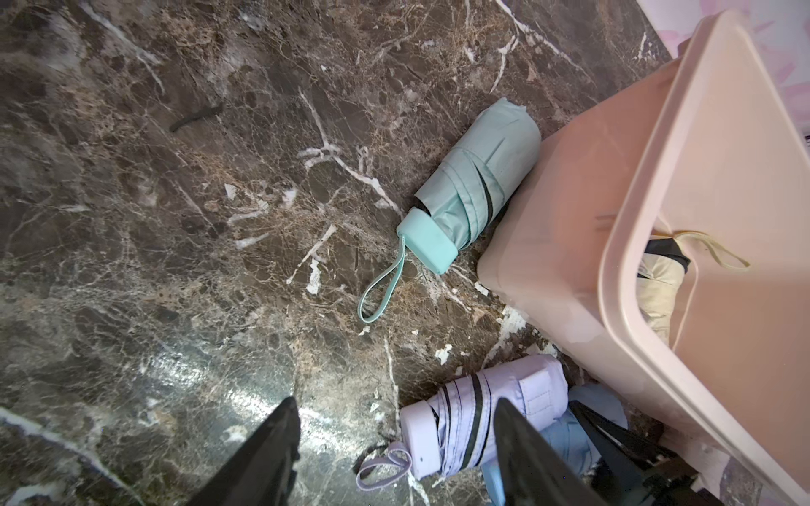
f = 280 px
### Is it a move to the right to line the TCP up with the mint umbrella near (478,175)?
Yes

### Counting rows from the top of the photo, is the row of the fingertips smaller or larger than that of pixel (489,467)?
Smaller

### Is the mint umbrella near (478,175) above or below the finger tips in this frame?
Above

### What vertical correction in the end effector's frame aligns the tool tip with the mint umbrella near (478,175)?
Up 0.035 metres

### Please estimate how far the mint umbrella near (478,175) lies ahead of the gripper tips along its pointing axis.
Roughly 0.175 metres

